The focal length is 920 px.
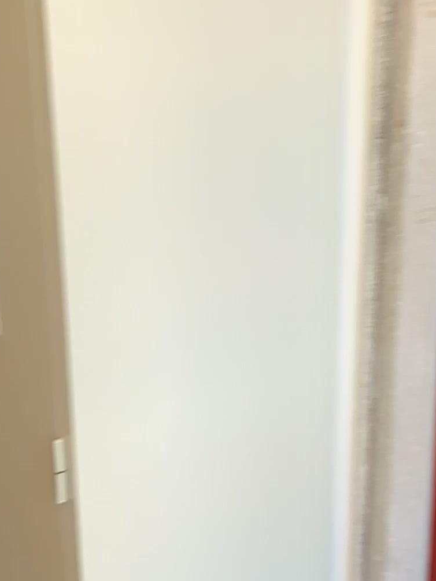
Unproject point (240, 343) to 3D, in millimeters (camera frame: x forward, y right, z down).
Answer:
(1364, 33, 78)

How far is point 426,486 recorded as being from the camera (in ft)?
5.00

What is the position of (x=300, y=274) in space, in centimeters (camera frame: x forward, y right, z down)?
(142, 13, -3)

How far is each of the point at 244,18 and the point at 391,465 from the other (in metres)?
0.77

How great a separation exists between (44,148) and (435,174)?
594 millimetres

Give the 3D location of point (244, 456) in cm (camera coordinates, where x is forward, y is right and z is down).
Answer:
(144, 4, 26)

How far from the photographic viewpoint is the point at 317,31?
1301 millimetres

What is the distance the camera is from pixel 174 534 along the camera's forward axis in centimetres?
139

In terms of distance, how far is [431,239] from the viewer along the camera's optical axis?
4.59ft

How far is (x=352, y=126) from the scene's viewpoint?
135 cm

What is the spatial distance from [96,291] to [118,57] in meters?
0.29

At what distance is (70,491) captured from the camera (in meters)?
1.26

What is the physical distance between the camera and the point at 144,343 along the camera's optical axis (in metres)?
1.23

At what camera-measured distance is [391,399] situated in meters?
1.48

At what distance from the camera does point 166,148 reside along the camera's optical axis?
119cm
